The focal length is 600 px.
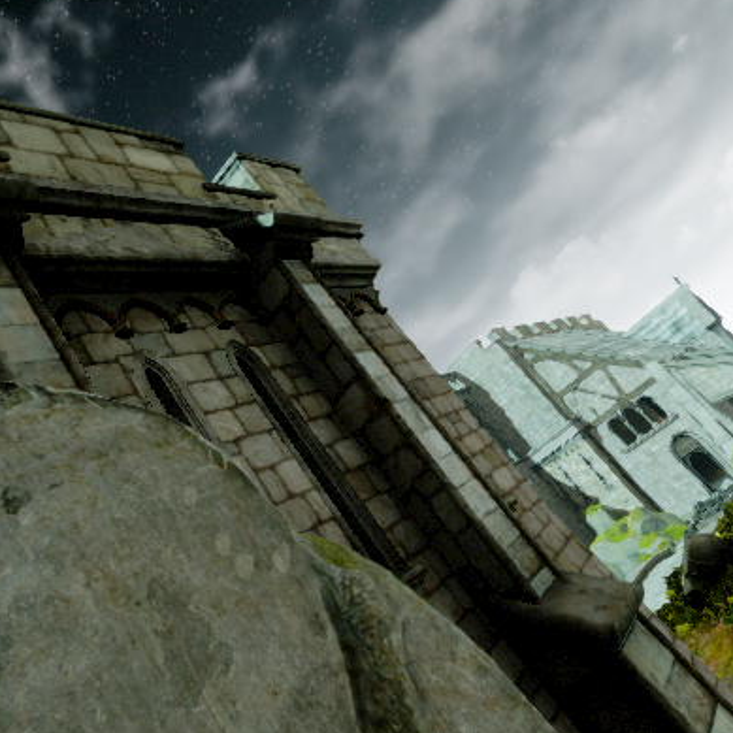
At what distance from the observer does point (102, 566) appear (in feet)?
5.11

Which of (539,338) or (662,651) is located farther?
(539,338)

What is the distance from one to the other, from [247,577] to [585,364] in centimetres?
3488

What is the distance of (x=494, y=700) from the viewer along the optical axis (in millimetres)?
2091

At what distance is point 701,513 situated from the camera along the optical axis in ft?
96.2

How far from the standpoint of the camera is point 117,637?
146cm

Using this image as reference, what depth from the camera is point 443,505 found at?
202 inches

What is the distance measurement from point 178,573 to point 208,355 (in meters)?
3.59

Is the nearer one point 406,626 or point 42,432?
point 42,432

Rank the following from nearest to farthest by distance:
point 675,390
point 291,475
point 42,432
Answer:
point 42,432 → point 291,475 → point 675,390

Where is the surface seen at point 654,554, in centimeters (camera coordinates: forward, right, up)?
(2703, 1246, -826)

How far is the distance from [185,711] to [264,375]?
160 inches

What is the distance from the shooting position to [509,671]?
471 centimetres

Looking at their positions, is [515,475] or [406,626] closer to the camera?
[406,626]

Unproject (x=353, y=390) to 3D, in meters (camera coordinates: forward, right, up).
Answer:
(5.55, -0.14, -0.23)

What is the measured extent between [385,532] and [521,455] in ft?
108

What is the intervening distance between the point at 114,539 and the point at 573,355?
115ft

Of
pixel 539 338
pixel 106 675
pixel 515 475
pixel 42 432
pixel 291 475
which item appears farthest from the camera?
pixel 539 338

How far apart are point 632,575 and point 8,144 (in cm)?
2510

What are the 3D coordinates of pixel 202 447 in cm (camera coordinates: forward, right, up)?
(209, -58, -29)

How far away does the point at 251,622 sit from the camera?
5.71 ft

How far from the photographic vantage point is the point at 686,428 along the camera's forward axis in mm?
31979

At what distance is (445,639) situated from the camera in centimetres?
217
